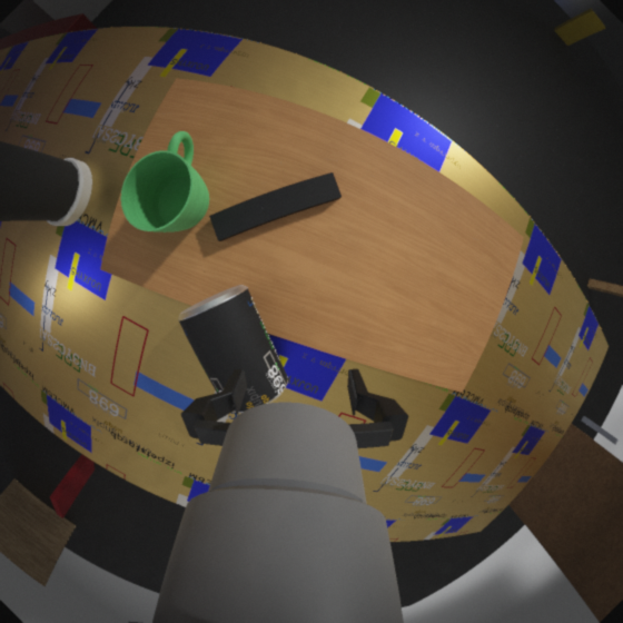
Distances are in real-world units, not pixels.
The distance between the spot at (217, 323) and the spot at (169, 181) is 17 cm.
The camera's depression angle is 75 degrees.
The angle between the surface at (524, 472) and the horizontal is 0 degrees.
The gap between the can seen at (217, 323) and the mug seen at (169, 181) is 7 cm.
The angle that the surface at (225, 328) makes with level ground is 19 degrees.
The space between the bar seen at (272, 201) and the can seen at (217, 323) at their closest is 5 cm.
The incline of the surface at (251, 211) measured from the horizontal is 0 degrees.
